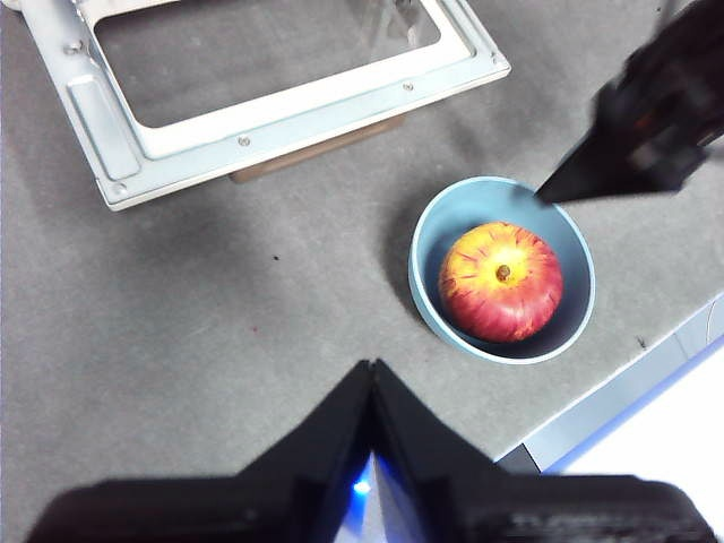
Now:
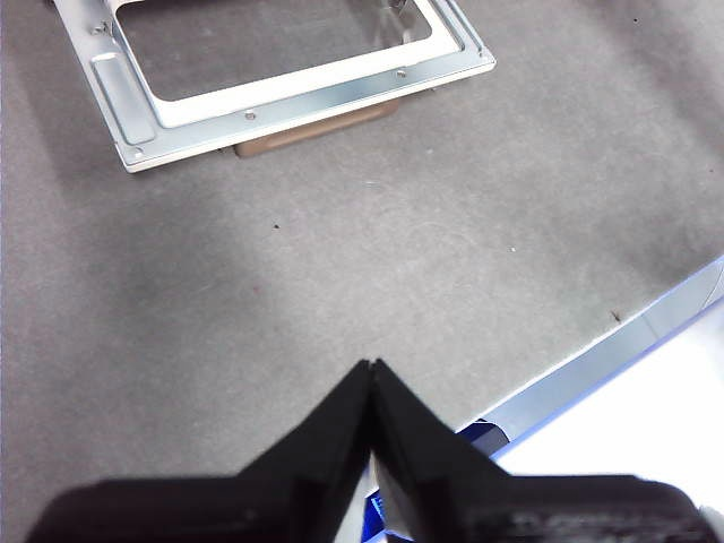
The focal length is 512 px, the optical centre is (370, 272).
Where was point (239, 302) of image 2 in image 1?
[237, 344]
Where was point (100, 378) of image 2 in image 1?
[90, 436]
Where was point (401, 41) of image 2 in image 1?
[406, 43]
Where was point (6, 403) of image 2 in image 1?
out of view
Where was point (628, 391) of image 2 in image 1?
[654, 424]
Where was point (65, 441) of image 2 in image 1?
hidden
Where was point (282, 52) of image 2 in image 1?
[277, 61]
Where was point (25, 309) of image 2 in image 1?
[7, 362]
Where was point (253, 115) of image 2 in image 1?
[247, 141]
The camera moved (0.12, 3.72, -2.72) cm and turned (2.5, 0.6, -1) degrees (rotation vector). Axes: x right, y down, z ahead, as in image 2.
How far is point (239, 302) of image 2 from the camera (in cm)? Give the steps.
Same point in image 1: (237, 344)
Lens distortion: small
Corrected for the turn = (237, 344) rotated by (-2.5, -0.6, 1) degrees = (229, 365)
Parallax in y = 365 − 302 = 63 px
Pixels from centre = 365 − 272 = 93 px
Depth = (focal length × move down − pixels from centre × move ahead) ÷ parallax = (512 × 3.72 − 93 × (-2.72)) ÷ 63 = (1904.64 − (-252.96)) ÷ 63 = 2157.6 ÷ 63 = 34.2 cm
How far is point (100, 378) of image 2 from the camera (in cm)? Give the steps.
Same point in image 1: (90, 436)
Lens distortion: small
Corrected for the turn = (90, 436) rotated by (-2.5, -0.6, 1) degrees = (76, 457)
Parallax in y = 457 − 378 = 79 px
Pixels from centre = 457 − 272 = 185 px
Depth = (focal length × move down − pixels from centre × move ahead) ÷ parallax = (512 × 3.72 − 185 × (-2.72)) ÷ 79 = (1904.64 − (-503.2)) ÷ 79 = 2407.84 ÷ 79 = 30.5 cm
